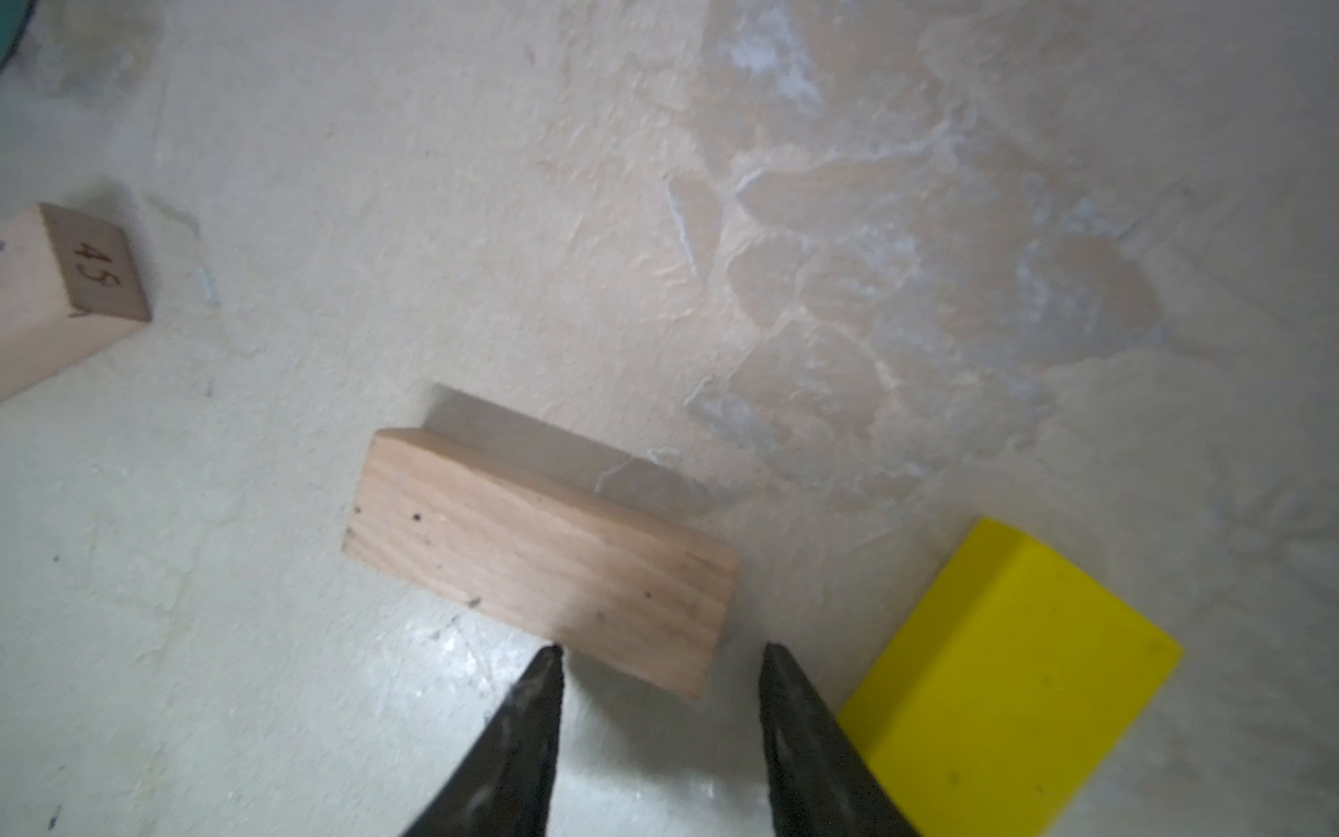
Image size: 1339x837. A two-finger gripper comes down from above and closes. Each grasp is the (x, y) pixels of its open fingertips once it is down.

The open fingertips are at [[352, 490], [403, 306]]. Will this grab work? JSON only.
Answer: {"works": false, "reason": "slips"}

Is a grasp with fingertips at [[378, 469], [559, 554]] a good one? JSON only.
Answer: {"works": false, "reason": "finger_hits_object"}

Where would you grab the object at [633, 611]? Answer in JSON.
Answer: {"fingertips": [[517, 657], [582, 429]]}

